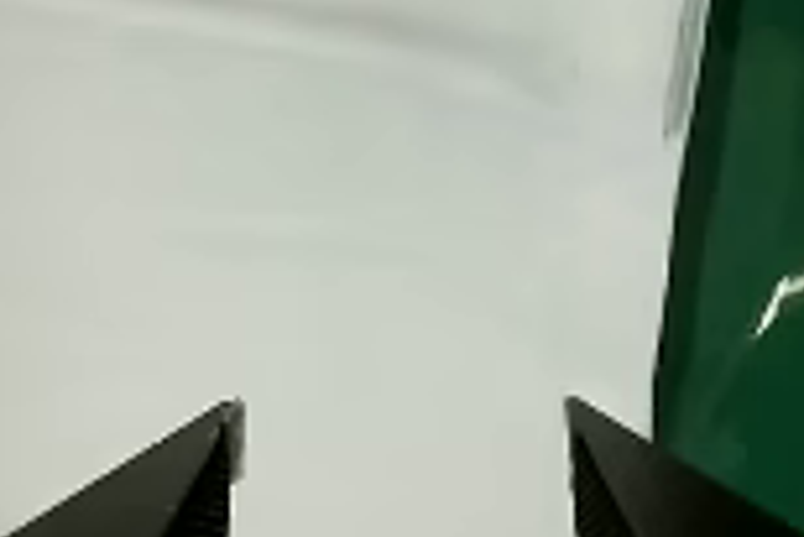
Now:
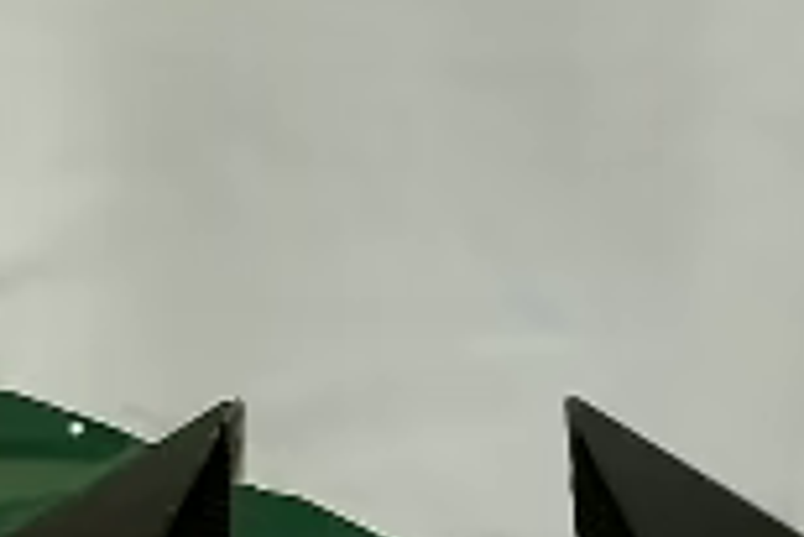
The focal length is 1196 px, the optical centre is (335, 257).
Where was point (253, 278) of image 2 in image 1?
[26, 426]
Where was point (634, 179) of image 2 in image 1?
[403, 358]
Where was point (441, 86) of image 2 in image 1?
[211, 263]
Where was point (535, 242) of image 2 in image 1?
[311, 407]
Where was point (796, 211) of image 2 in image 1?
[551, 393]
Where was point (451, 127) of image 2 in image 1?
[224, 301]
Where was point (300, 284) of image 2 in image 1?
[76, 433]
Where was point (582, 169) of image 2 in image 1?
[353, 346]
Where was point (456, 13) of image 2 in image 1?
[223, 199]
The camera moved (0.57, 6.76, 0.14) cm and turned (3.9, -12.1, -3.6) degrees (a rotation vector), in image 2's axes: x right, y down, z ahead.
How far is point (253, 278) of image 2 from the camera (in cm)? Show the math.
Match in image 1: (26, 426)
Lens distortion: small
With the camera's turn undone = (26, 426) rotated by (-3.9, 12.1, 3.6) degrees = (271, 492)
Parallax in y = 492 - 278 = 214 px
Pixels from centre = 492 - 257 = 235 px
Depth = (focal length * move down - pixels from centre * move ahead) / parallax = (1196 * 6.76 - 235 * 0.14) / 214 = (8084.96 - 32.9) / 214 = 8052.06 / 214 = 37.6 cm
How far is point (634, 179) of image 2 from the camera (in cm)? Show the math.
Match in image 1: (403, 358)
Lens distortion: small
With the camera's turn undone = (403, 358) rotated by (-3.9, 12.1, 3.6) degrees = (655, 458)
Parallax in y = 458 - 179 = 279 px
Pixels from centre = 458 - 257 = 201 px
Depth = (focal length * move down - pixels from centre * move ahead) / parallax = (1196 * 6.76 - 201 * 0.14) / 279 = (8084.96 - 28.14) / 279 = 8056.82 / 279 = 28.9 cm
